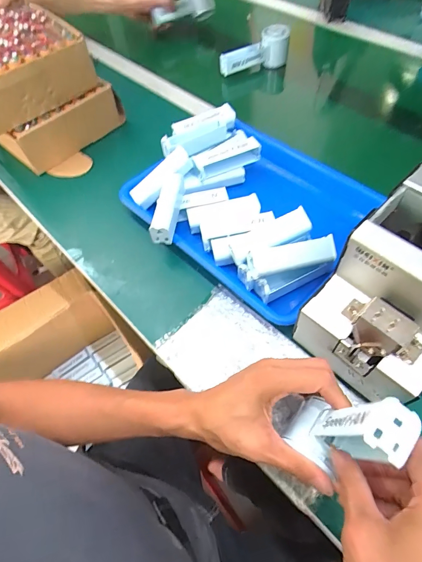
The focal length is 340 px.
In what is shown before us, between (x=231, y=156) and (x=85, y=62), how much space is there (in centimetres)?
27.3

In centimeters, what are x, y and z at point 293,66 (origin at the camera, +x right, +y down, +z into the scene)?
(21.1, -54.8, 87.5)

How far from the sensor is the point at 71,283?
88.0 centimetres

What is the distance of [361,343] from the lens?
0.308m

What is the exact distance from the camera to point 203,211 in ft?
1.588

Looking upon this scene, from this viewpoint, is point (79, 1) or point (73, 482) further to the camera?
point (79, 1)

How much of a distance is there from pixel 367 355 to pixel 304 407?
0.249 feet

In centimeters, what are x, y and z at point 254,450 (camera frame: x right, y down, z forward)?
(3.6, 14.2, 27.9)

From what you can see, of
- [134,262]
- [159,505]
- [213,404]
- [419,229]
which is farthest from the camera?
[134,262]

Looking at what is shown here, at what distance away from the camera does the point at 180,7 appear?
0.778m

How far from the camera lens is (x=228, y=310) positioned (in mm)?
424

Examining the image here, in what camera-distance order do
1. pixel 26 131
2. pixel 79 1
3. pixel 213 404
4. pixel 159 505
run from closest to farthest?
pixel 213 404
pixel 159 505
pixel 26 131
pixel 79 1

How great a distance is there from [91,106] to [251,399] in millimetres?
552

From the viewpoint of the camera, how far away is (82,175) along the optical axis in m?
0.590

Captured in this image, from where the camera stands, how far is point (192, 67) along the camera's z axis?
88.3cm

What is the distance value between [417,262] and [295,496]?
0.239 metres

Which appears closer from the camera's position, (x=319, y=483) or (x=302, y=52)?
(x=319, y=483)

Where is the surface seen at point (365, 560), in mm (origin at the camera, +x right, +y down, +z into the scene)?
(87, 157, 185)

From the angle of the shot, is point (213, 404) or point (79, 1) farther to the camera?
point (79, 1)

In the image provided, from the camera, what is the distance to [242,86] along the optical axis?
72.7 cm

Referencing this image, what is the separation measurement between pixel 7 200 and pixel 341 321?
859 millimetres

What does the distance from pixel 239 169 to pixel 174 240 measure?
6.32 inches

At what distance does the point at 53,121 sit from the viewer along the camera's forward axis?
560mm
